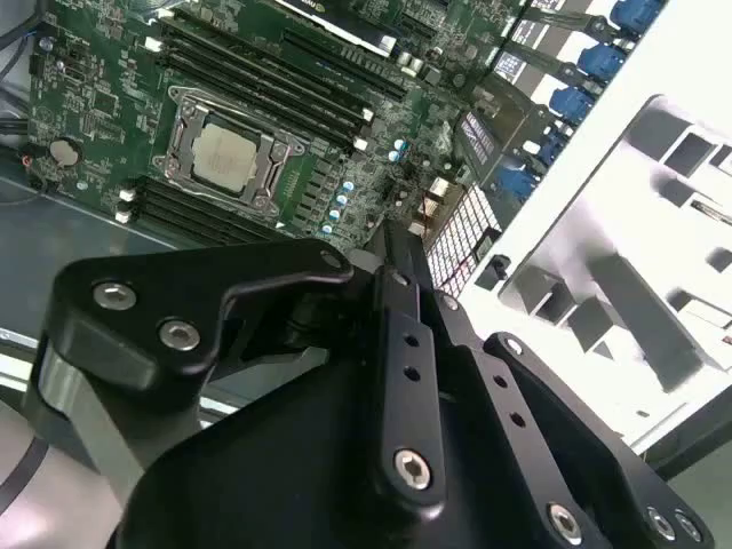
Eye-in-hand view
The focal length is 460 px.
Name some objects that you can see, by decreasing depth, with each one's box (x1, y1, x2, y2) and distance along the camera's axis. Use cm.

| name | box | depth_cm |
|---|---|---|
| green motherboard | [30, 0, 520, 250] | 32.2 |
| blue connector | [495, 166, 538, 202] | 21.4 |
| blue connector | [536, 128, 568, 167] | 21.2 |
| blue connector | [549, 87, 595, 126] | 19.7 |
| blue connector | [578, 43, 626, 82] | 18.7 |

